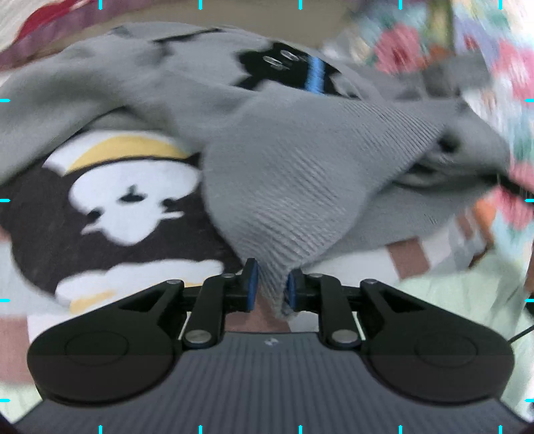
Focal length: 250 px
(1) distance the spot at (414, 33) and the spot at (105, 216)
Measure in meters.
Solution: About 0.642 m.
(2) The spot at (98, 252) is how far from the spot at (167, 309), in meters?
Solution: About 0.110 m.
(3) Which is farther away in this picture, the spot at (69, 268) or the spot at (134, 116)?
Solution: The spot at (134, 116).
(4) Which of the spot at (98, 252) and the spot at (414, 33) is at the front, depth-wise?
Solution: The spot at (98, 252).
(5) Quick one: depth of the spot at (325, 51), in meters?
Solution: About 0.467 m.
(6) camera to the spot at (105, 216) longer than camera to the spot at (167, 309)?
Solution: Yes.
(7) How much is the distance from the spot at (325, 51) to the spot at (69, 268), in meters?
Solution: About 0.578 m.
